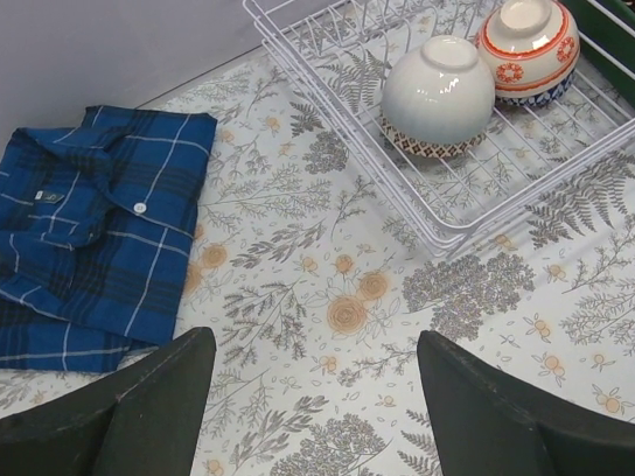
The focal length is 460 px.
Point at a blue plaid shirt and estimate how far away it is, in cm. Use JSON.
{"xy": [88, 216], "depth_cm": 49.6}
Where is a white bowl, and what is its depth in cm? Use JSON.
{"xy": [438, 93], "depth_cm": 43.7}
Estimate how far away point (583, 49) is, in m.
0.535
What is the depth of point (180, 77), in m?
0.605
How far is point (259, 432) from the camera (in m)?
0.434
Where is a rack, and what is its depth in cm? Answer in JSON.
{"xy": [336, 55], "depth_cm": 58.5}
